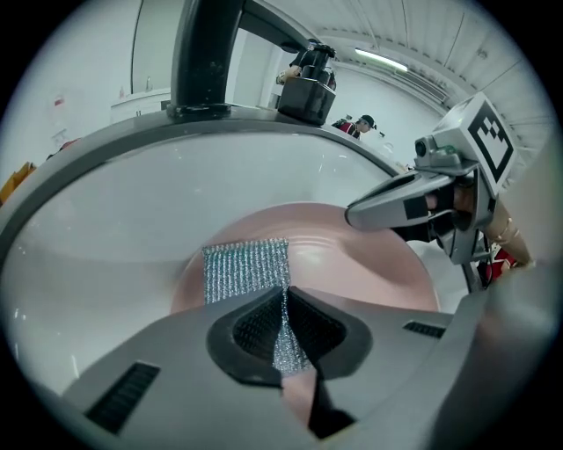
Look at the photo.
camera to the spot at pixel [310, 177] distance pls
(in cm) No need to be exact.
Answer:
21 cm.
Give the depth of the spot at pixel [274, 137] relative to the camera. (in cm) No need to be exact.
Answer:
14 cm.
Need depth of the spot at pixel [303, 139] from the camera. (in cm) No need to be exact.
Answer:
18 cm.
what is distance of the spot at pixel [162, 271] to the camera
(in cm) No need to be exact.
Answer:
10 cm.
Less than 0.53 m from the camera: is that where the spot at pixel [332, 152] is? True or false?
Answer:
True.
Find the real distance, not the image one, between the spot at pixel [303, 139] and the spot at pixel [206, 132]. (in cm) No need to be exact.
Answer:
14 cm.
